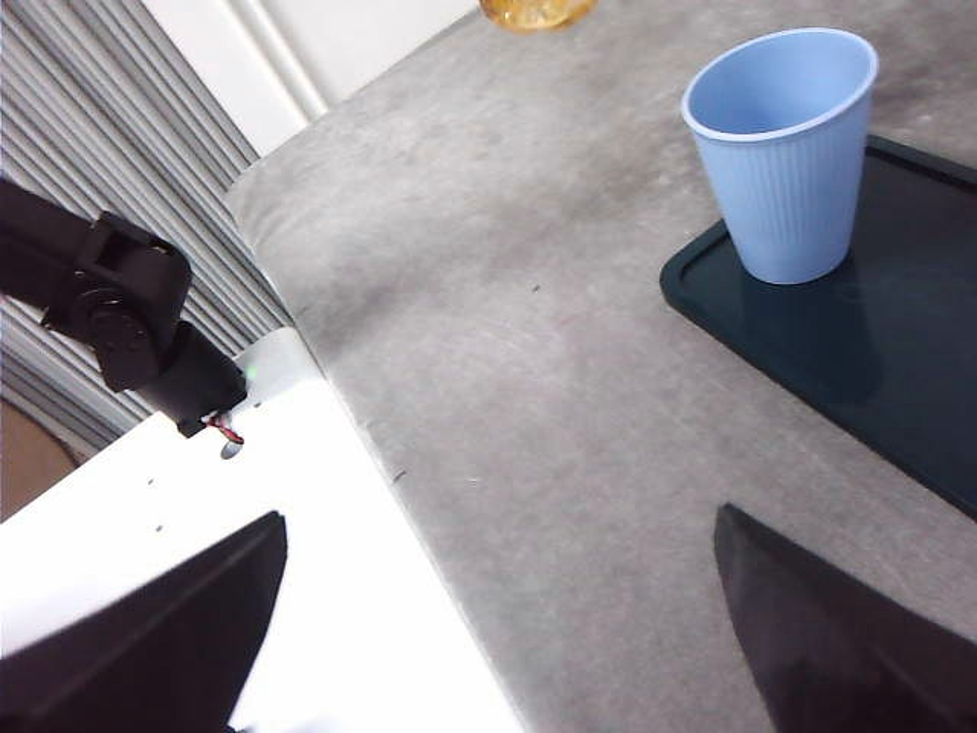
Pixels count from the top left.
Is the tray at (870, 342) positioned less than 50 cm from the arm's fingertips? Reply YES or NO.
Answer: YES
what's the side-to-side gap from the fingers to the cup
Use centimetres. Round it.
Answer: 14 cm to the right
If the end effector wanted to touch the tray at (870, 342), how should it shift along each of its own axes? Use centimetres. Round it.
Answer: 18 cm to the right / 4 cm down / 21 cm forward
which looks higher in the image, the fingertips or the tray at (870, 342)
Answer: the tray at (870, 342)
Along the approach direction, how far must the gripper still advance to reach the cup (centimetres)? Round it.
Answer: about 27 cm
